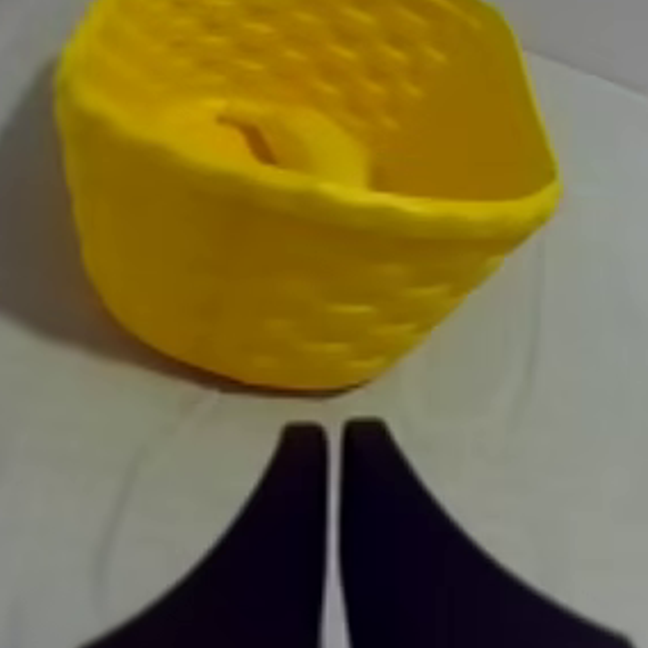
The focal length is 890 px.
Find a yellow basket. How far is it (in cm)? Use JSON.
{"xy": [286, 302], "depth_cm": 32.5}
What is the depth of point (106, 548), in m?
0.30
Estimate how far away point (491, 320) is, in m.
0.46
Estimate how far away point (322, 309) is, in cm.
32.8
